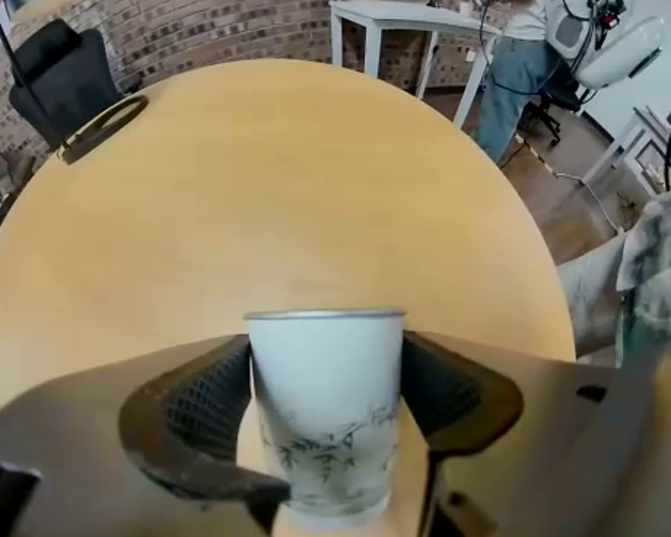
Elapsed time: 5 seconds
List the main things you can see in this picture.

Gripper, cup, round table, black chair, white desk, people, brick wall

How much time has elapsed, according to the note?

5 seconds

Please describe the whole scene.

A gripper holds a white cup with a leafy pattern in front of a round, light wood-coloured table. Behind it are a black chair, a white desk and a brick wall. On the right, parts of people can be seen, along with some white equipment and cables.

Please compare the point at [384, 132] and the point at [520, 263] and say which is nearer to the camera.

point at [520, 263]

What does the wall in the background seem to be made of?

It seems to be made of brick.

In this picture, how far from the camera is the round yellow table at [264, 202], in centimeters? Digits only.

17.5

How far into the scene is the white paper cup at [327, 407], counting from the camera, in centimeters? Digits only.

6.9

